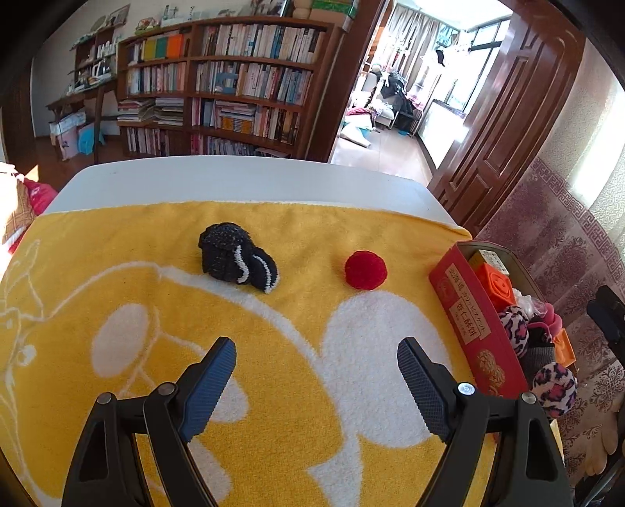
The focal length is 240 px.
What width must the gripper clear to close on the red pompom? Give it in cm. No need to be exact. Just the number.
4
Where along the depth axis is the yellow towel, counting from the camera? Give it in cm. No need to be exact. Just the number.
20
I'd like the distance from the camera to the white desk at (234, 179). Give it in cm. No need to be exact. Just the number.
33
